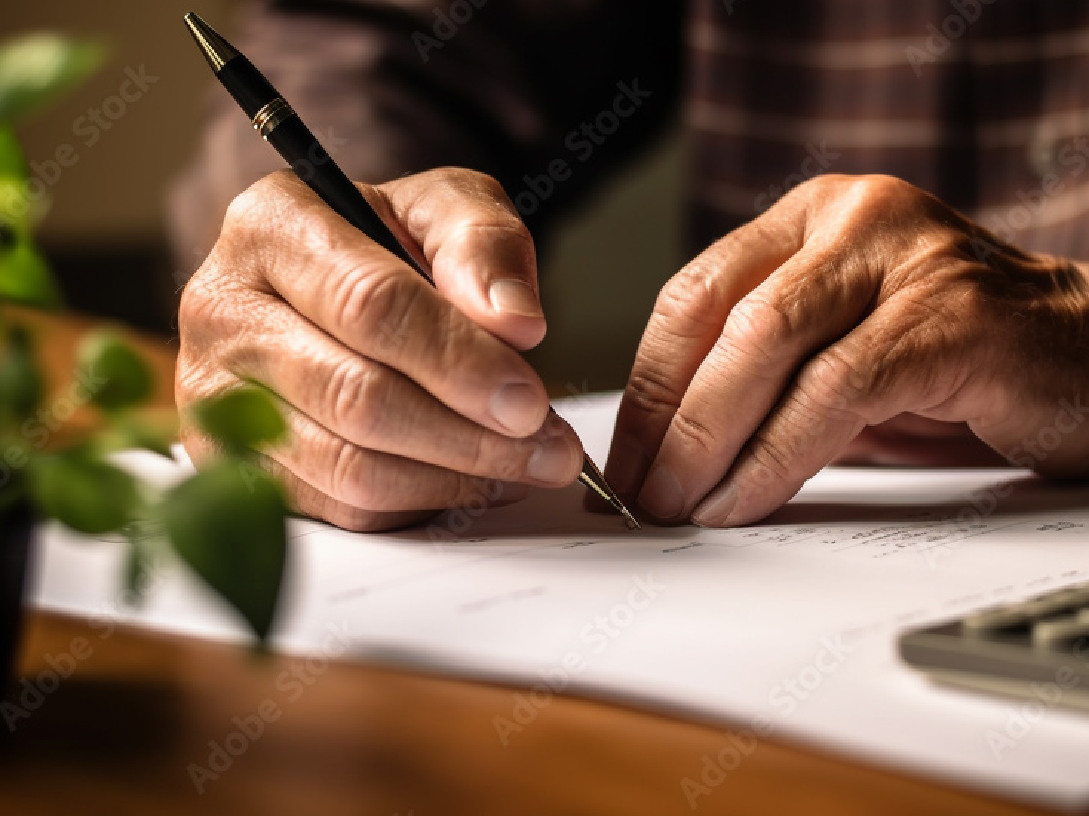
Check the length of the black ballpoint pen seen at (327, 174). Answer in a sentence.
The actual length of the black ballpoint pen seen at (327, 174) is close to 5.3 inches.
